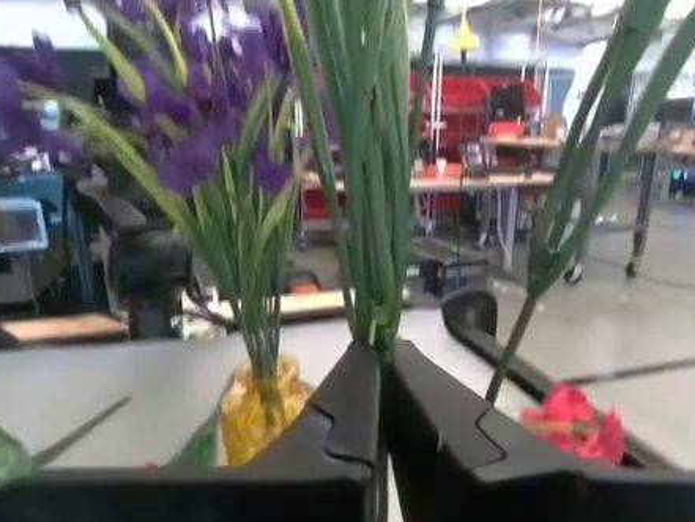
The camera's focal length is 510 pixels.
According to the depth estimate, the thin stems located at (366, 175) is 0.109 metres from the camera.
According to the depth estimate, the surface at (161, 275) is 0.570 metres from the camera.
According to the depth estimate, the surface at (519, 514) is 0.045 metres from the camera.
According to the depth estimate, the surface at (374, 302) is 0.114 metres from the camera.
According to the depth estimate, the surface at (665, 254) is 4.109 metres from the camera.
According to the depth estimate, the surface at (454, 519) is 0.062 metres from the camera.
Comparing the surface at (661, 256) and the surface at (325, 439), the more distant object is the surface at (661, 256).
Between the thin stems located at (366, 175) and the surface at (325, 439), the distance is 0.061 metres.
